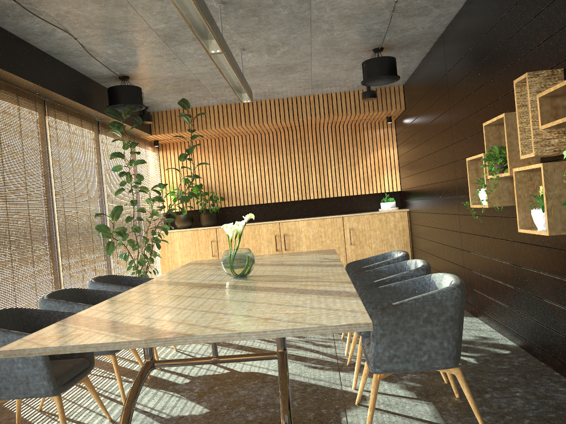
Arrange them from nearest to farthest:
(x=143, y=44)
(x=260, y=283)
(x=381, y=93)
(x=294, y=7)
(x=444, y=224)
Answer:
(x=260, y=283) < (x=294, y=7) < (x=143, y=44) < (x=444, y=224) < (x=381, y=93)

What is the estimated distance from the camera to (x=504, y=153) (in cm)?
415

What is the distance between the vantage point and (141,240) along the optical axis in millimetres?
8733

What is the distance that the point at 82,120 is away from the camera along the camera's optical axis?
6827 millimetres

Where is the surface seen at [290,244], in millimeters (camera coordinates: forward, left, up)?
(9431, -144, -622)

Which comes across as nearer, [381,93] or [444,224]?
[444,224]

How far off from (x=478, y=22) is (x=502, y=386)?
341cm

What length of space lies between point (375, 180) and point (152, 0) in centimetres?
637

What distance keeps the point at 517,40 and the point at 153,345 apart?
3.69 m

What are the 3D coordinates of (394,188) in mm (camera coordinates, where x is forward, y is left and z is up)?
(9893, -2248, 474)

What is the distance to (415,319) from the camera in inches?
117

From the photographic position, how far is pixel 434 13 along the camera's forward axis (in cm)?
544

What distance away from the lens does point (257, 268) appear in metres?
4.79

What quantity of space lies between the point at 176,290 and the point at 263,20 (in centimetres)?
304

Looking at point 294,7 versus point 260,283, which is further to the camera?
point 294,7

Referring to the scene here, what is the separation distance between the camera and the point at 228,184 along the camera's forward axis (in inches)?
398

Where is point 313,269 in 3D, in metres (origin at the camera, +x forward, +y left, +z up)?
(4.35, -0.27, -0.51)

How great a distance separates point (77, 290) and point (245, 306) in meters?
2.41

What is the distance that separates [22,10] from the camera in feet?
14.6

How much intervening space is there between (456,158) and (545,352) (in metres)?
2.67

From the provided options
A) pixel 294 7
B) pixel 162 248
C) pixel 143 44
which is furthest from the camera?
pixel 162 248

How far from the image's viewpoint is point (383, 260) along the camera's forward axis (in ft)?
17.5
